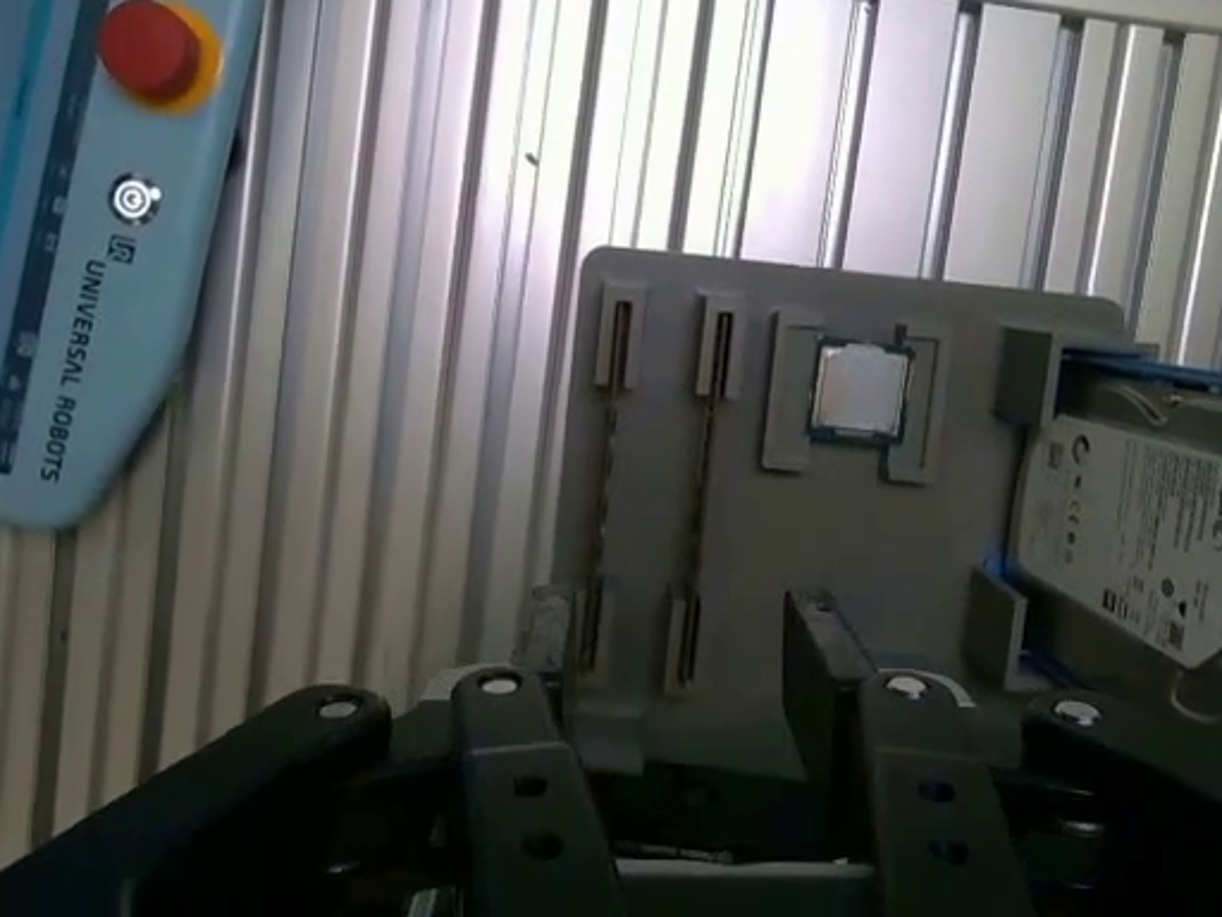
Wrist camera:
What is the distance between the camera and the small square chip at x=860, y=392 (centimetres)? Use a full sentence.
Relative to the camera, the small square chip at x=860, y=392 sits at a depth of 34.3 centimetres.
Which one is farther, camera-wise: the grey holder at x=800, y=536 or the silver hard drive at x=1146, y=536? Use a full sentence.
Of the grey holder at x=800, y=536 and the silver hard drive at x=1146, y=536, the more distant from the viewpoint is the grey holder.
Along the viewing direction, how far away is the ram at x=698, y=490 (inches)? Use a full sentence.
The distance between the lens and the ram at x=698, y=490 is 14.0 inches.
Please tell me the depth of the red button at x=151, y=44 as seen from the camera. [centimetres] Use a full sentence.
The red button at x=151, y=44 has a depth from the camera of 29.7 centimetres.
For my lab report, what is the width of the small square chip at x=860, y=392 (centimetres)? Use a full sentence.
The real width of the small square chip at x=860, y=392 is roughly 3.4 centimetres.
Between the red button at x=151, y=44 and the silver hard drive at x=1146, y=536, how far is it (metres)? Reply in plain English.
Straight-line distance, the silver hard drive at x=1146, y=536 to the red button at x=151, y=44: 0.340 metres.
